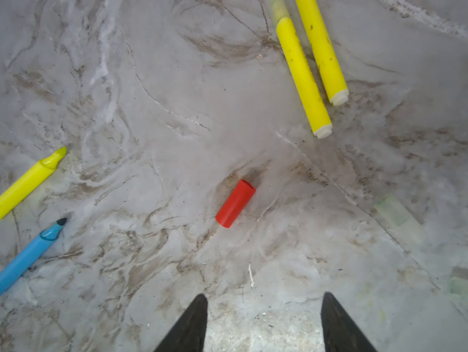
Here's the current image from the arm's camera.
To reach the yellow pen seen at <44, 168>, the red cap seen at <243, 192> would have to move horizontally in the image, toward the left.
If the robot picked up the blue pen seen at <44, 240>, it would carry it to the red cap seen at <243, 192> by moving it to the right in the frame.
the on-screen vertical direction for getting the yellow pen seen at <44, 168> to the blue pen seen at <44, 240> is down
